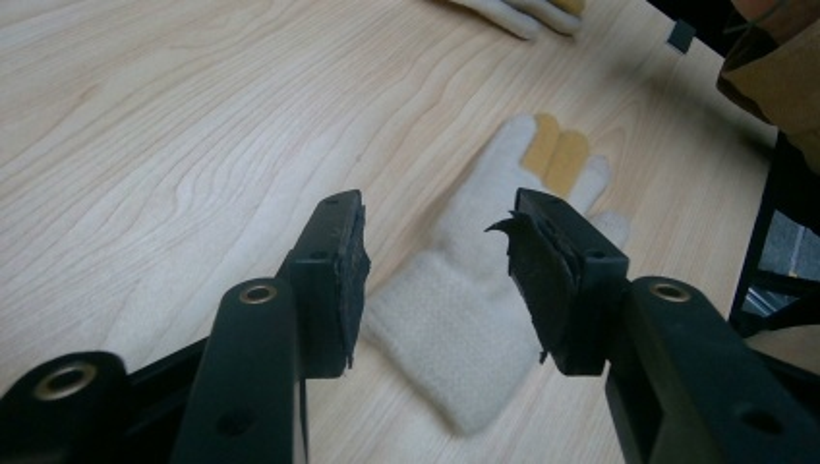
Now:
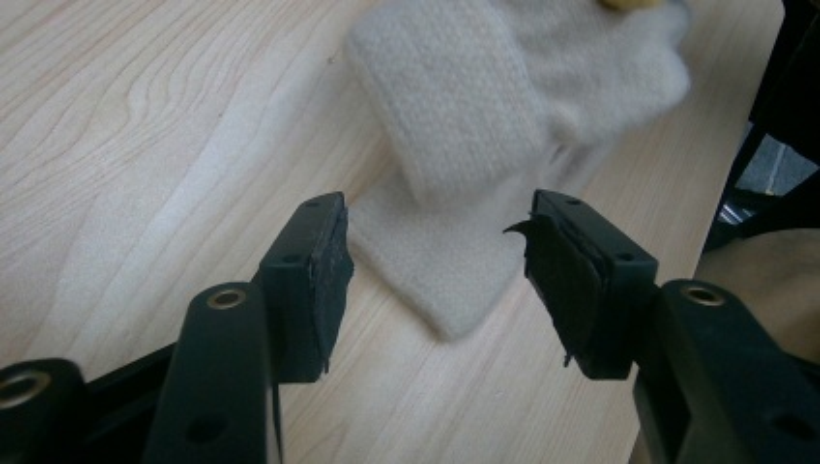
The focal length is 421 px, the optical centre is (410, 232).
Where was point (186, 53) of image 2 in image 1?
[231, 151]
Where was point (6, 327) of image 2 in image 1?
hidden
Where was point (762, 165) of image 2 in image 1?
[782, 246]
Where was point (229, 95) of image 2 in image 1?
[265, 189]
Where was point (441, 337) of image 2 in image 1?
[456, 431]
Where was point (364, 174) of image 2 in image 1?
[385, 264]
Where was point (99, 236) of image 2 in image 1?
[137, 319]
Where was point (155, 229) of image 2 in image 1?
[188, 313]
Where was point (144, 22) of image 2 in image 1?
[197, 124]
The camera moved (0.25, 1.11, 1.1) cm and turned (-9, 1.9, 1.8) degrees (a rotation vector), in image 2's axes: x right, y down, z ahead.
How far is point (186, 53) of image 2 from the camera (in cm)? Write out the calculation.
Same point in image 1: (231, 151)
Lens distortion: small
With the camera's turn undone = (231, 151) rotated by (9, -1.9, -1.8) degrees = (202, 84)
Shift in y = 84 − 53 = 31 px
Pixels from centre = 84 − 232 = -148 px
Depth = (focal length × move down − pixels from centre × move ahead) / shift = (421 × 1.11 − (-148) × 1.1) / 31 = (467.31 − (-162.8)) / 31 = 630.11 / 31 = 20.3 cm
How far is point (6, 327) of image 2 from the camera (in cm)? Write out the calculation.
Same point in image 1: hidden, so can't triangulate
Estimated depth ≈ 14.6 cm
